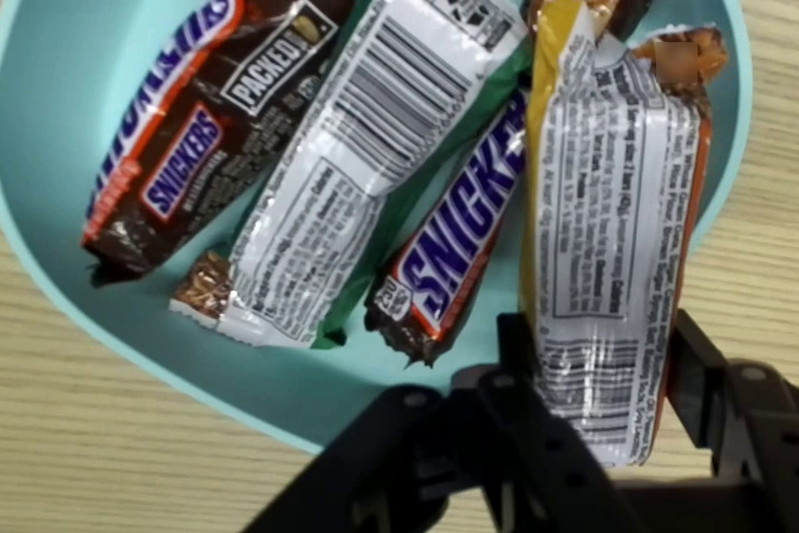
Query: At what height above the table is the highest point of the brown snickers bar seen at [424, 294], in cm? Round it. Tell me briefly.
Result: Its top is 4 cm up.
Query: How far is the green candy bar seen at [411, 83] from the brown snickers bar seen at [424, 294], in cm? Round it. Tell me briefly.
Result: 6 cm
